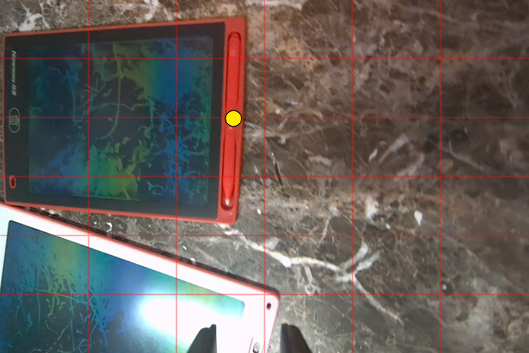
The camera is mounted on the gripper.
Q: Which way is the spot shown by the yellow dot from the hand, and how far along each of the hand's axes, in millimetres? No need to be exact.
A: 10 mm left, 49 mm up and 133 mm forward to get there.
